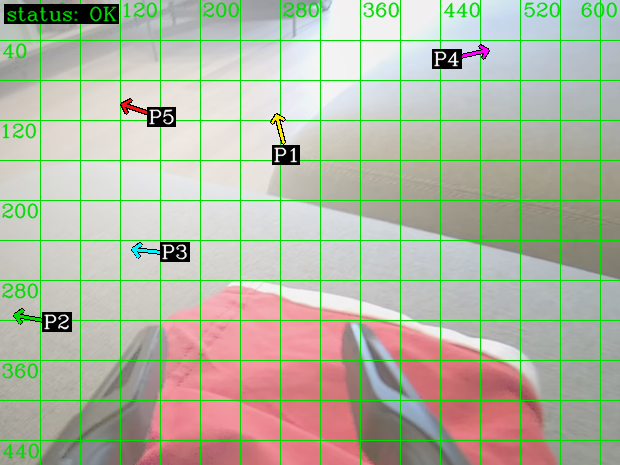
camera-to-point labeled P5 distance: 1.65 meters
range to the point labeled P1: 1.46 meters
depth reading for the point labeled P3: 0.32 meters
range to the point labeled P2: 0.26 meters
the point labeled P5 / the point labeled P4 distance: 1.37 meters
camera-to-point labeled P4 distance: 0.72 meters
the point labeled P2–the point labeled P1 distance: 1.28 meters
